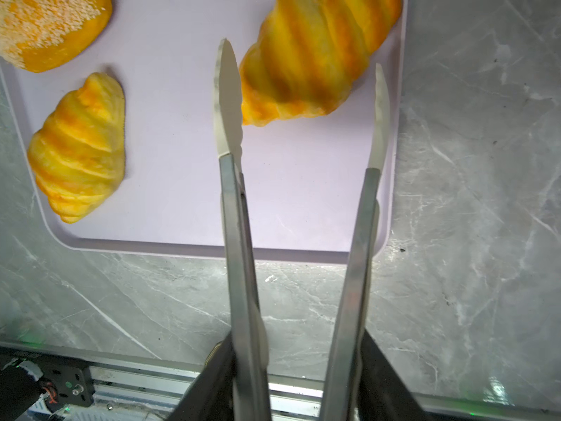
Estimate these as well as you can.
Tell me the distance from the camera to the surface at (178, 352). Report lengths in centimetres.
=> 32.4 centimeters, roughly.
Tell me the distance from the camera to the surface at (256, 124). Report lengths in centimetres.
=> 19.8 centimeters, roughly.
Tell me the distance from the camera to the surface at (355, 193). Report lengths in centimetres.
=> 21.4 centimeters, roughly.
